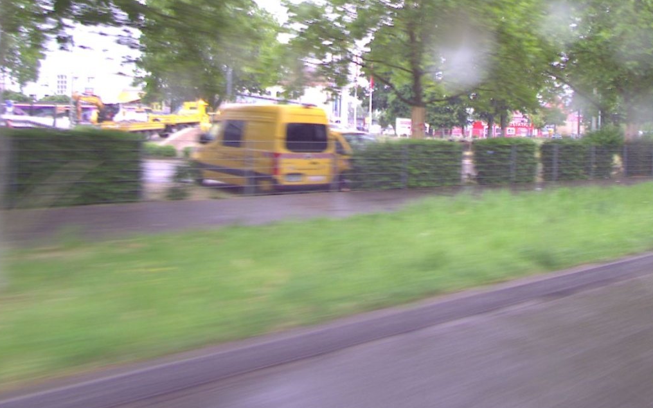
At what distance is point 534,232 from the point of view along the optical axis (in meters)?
8.05

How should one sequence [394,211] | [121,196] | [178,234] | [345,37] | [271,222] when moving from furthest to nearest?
1. [345,37]
2. [121,196]
3. [394,211]
4. [271,222]
5. [178,234]

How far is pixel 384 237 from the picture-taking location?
28.3ft

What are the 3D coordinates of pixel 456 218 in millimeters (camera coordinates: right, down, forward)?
(2172, 221, 10669)

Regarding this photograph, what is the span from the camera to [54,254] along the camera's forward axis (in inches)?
320

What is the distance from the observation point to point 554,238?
7.82m

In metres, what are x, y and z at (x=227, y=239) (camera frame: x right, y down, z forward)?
(-1.32, 0.44, 8.69)

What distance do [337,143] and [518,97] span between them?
11.4 meters

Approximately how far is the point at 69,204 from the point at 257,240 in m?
5.65

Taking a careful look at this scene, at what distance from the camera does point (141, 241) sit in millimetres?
8489

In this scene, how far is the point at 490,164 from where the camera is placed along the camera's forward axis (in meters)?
20.6

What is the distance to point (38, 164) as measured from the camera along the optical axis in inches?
484

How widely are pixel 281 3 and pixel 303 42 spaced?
4.66 ft

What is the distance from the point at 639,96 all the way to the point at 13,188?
28.6m

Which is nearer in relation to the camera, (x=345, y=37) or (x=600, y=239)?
(x=600, y=239)

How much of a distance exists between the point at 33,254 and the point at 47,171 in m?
4.76

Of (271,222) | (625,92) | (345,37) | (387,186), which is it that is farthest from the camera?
(625,92)

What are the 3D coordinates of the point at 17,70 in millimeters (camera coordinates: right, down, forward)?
(-32833, -13790, 68555)

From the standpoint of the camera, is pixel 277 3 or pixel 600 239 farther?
pixel 277 3

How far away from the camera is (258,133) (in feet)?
57.3

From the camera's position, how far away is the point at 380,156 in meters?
17.5

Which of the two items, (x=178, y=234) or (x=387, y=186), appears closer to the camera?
(x=178, y=234)

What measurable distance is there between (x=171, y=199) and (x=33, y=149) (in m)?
2.87
